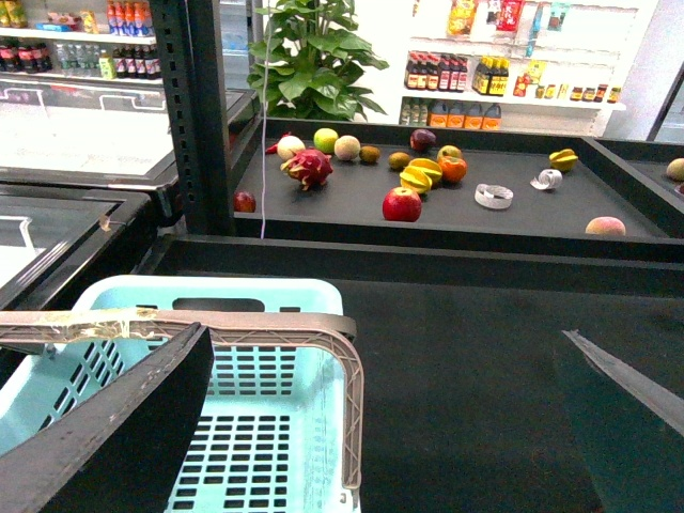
**Quick one: depth of the spot at pixel <498, 453>, in centimeters?**
Around 56.0 cm.

**Depth reading at the spot at pixel <659, 408>, in centimeters?**
Around 7.3 cm.

**How far does the spot at pixel <460, 171> lie from the point of view of this shot, in centimeters?**
Around 126.8 cm.

**What distance separates the spot at pixel <320, 339> from the camera, in centimeters?**
Around 27.9 cm.

**whether the spot at pixel <635, 471> is farther from the viewer than the spot at pixel <483, 203>**
No.

**What's the straight distance from the spot at pixel <460, 171> over to the spot at pixel <239, 268>, in centimeters?**
Around 75.5 cm.

**Has the spot at pixel <239, 268> got more than 100 cm of space between it and the camera?**
No.

